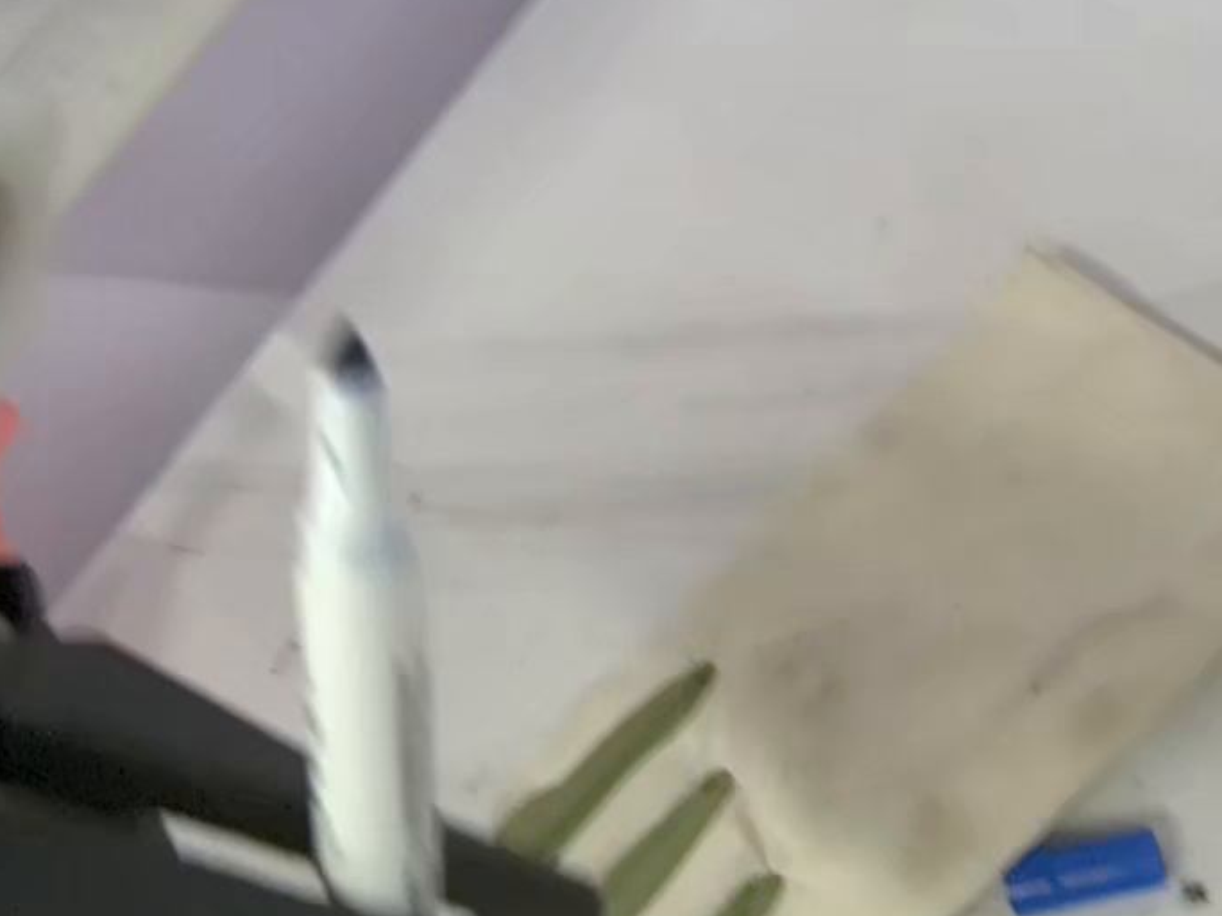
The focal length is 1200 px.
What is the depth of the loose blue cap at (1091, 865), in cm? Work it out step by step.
Physical size ≈ 3.6 cm
Edge pixels: (1002, 884), (1163, 851)
Size in pixels = √((1163 - 1002)² + (884 - 851)²) = 164 px
Depth = focal length · physical size / size in pixels = 1200 · 3.6 / 164 = 26.3 cm
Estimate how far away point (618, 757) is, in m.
0.353
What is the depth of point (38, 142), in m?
0.115
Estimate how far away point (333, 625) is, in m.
0.123
